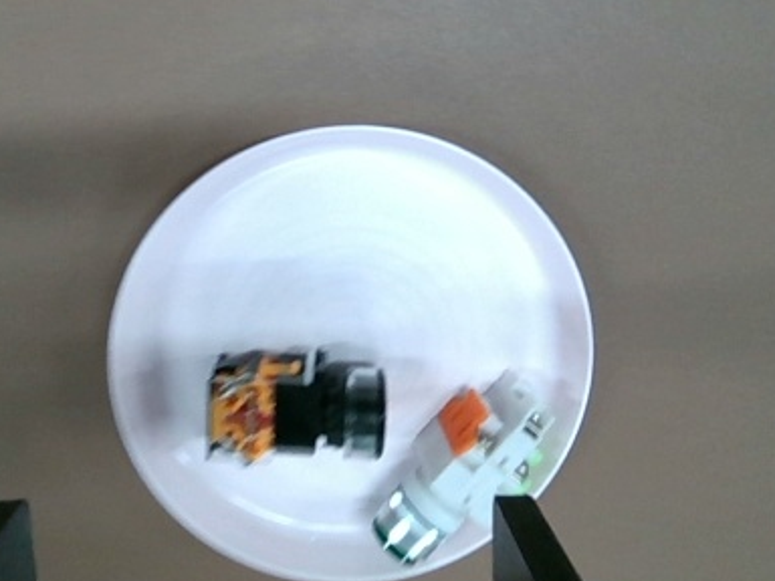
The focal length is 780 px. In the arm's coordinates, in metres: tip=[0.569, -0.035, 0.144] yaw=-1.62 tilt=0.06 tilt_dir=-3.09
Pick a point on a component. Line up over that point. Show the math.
Component: at (275, 400)
Going straight down, the gripper lands at: (279, 310)
Gap right in the image ≈ -0.002 m
Gap up in the image ≈ -0.026 m
Image right, in the arm's axes = (cos(yaw), sin(yaw)) = (cos(-1.62), sin(-1.62)) = (-0.049, -0.999)
Image up, in the arm's axes = (-sin(yaw), cos(yaw)) = (0.999, -0.049)
Move = gap right × image right + gap up × image up = -0.002 × (-0.049, -0.999) + (-0.026) × (0.999, -0.049) = (-0.026, 0.003) m
Goal = tip + move = (0.569, -0.035) + (-0.026, 0.003) = (0.543, -0.032) m
Distance to move = √((-0.026)² + 0.003²) = 0.026 m
Lined up before moving (within 0.02 m)? 0.026 ≥ 0.02, so no
